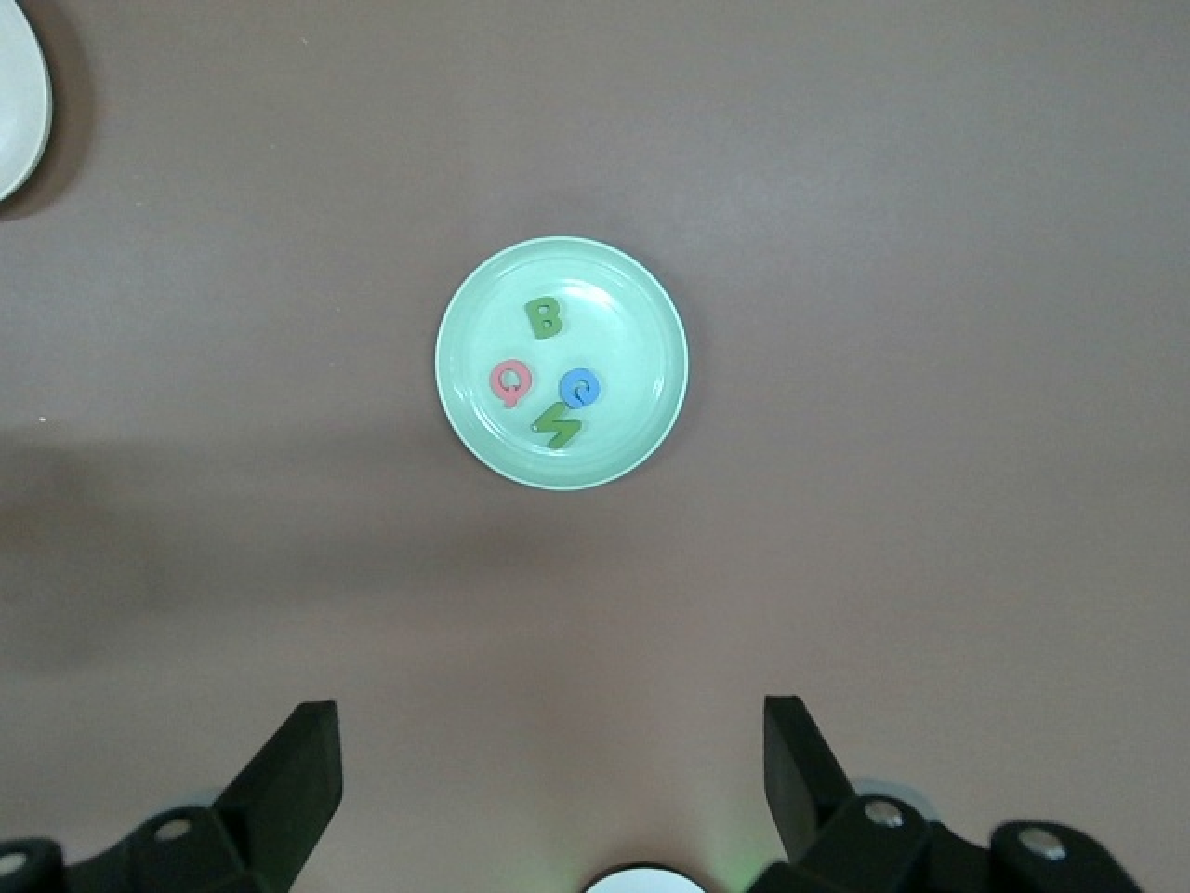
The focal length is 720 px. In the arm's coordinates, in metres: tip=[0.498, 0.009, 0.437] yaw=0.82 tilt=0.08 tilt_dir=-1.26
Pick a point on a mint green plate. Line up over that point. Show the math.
Mint green plate: pixel (560, 358)
Going straight down, the gripper lands at: (601, 423)
Error right in the picture ≈ -0.032 m
Error up in the picture ≈ 0.053 m
Picture right, in the arm's axes = (cos(yaw), sin(yaw)) = (cos(0.82), sin(0.82)) = (0.682, 0.731)
Picture up, in the arm's axes = (-sin(yaw), cos(yaw)) = (-0.731, 0.682)
Move = error right · picture right + error up · picture up = -0.032 · (0.682, 0.731) + 0.053 · (-0.731, 0.682) = (-0.061, 0.013) m
New position = tip + move = (0.498, 0.009) + (-0.061, 0.013) = (0.437, 0.022) m
Distance to move = √((-0.061)² + 0.013²) = 0.062 m
Lined up before moving (within 0.02 m)? 0.062 ≥ 0.02, so no
